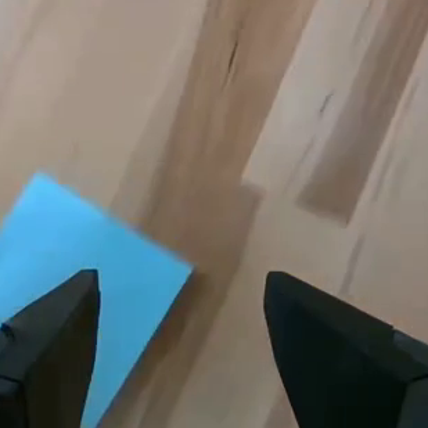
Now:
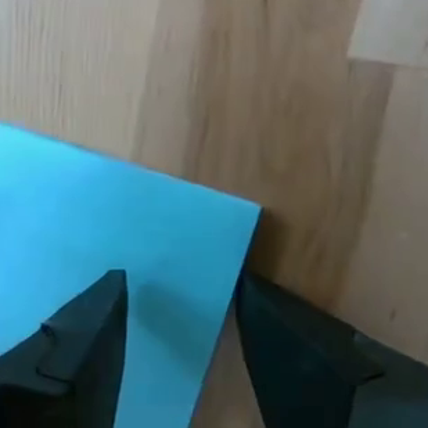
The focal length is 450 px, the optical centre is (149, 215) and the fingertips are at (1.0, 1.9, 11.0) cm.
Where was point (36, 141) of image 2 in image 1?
[62, 192]
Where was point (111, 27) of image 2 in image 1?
[113, 133]
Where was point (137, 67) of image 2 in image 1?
[125, 159]
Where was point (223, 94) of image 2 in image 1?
[173, 185]
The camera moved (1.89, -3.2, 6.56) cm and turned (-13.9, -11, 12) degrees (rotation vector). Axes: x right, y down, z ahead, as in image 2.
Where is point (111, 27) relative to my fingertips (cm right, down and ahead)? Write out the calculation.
In image 1: (113, 133)
Lens distortion: small
Corrected for the turn = (113, 133) rotated by (13.9, 11, -12) degrees = (170, 14)
Parallax in x = 170 - 111 = 59 px
Pixels from centre = 170 - 149 = 21 px
Depth = (focal length * move right - pixels from centre * move ahead) / parallax = (450 * 1.89 - 21 * 6.56) / 59 = (850.5 - 137.76) / 59 = 712.74 / 59 = 12.1 cm
Right of the camera = (x - centre x) * depth / focal length = (111 - 149) * 12.1 / 450 = -1.0 cm
Down from the camera = (y - centre y) * depth / focal length = (27 - 215) * 12.1 / 450 = -5.1 cm
Offset = (right, down, depth) - fingertips = (-1.0, -5.1, 12.1) - (1.0, 1.9, 11.0) = (-2.0, -7.0, 1.1) cm
Is that point where the fingertips would close? no
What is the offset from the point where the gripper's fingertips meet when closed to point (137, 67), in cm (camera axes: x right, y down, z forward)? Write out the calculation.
In image 1: (125, 159)
Lens distortion: small
Corrected for the turn = (125, 159) rotated by (13.9, 11, -12) degrees = (189, 40)
Parallax in x = 189 - 137 = 52 px
Pixels from centre = 189 - 149 = 40 px
Depth = (focal length * move right - pixels from centre * move ahead) / parallax = (450 * 1.89 - 40 * 6.56) / 52 = (850.5 - 262.4) / 52 = 588.1 / 52 = 11.3 cm
Right of the camera = (x - centre x) * depth / focal length = (137 - 149) * 11.3 / 450 = -0.3 cm
Down from the camera = (y - centre y) * depth / focal length = (67 - 215) * 11.3 / 450 = -3.7 cm
Offset = (right, down, depth) - fingertips = (-0.3, -3.7, 11.3) - (1.0, 1.9, 11.0) = (-1.3, -5.6, 0.3) cm
Is that point where the fingertips would close? no
